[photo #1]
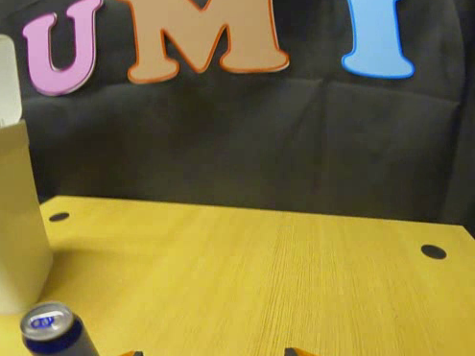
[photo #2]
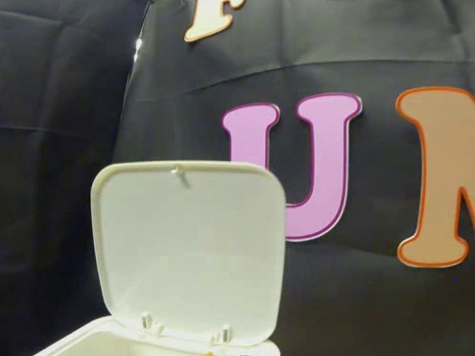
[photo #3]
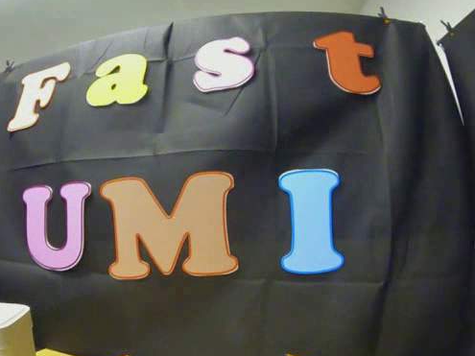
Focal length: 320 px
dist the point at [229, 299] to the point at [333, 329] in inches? 11.1
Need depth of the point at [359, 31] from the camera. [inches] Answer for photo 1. 22.2
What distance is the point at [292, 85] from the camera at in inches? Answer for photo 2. 22.3
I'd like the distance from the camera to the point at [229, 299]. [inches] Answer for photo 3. 28.4
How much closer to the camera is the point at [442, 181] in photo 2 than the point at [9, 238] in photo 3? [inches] 15.8
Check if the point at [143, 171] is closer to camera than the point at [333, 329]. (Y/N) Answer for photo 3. N.
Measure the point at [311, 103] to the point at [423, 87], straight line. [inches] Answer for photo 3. 16.4
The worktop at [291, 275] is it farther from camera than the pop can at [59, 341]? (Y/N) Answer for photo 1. Y.
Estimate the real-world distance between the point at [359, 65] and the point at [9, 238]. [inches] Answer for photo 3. 50.7
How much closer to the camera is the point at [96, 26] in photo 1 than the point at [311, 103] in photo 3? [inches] 9.3
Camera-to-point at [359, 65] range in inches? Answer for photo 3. 36.2
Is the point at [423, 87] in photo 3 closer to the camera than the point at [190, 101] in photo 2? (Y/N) N.
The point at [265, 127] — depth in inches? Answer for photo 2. 23.2
